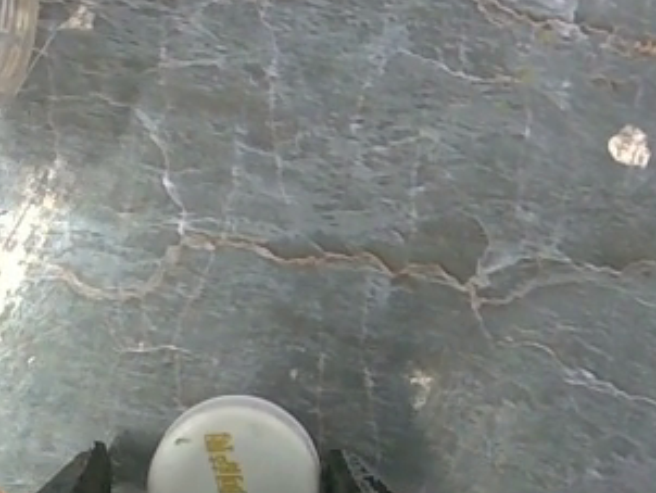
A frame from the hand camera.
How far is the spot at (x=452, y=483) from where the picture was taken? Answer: About 152 mm
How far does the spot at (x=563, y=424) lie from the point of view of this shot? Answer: About 153 mm
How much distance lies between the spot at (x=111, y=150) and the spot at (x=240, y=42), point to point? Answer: About 29 mm
